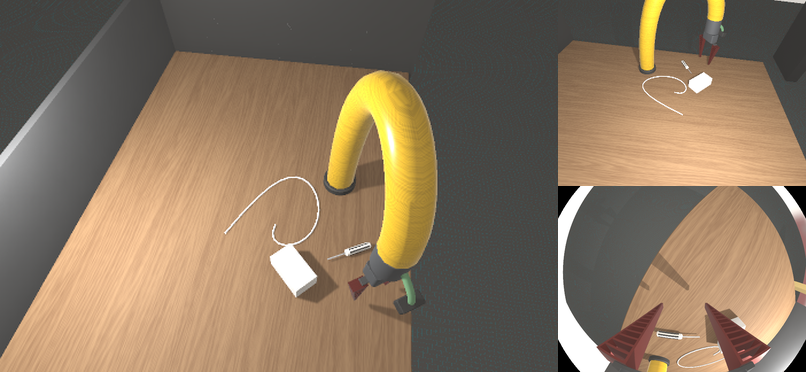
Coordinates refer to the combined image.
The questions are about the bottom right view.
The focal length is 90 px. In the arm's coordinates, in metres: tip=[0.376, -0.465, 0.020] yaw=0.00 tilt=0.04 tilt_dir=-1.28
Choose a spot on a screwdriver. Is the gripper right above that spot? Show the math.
Screwdriver: at (672, 335)
Spot straight below the gripper: (683, 299)
Offset right in the image ≈ -0.029 m
Offset up in the image ≈ -0.100 m
Image right, in the arm's axes = (cos(yaw), sin(yaw)) = (cos(0.00), sin(0.00)) = (1.000, 0.000)
Image up, in the arm's axes = (-sin(yaw), cos(yaw)) = (0.000, 1.000)
Move = offset right × image right + offset up × image up = -0.029 × (1.000, 0.000) + (-0.100) × (0.000, 1.000) = (-0.029, -0.100) m
Target = tip + move = (0.376, -0.465) + (-0.029, -0.100) = (0.347, -0.565) m
Distance to move = √((-0.029)² + (-0.100)²) = 0.104 m
Lined up (within 0.02 m)? 0.104 ≥ 0.02, so no
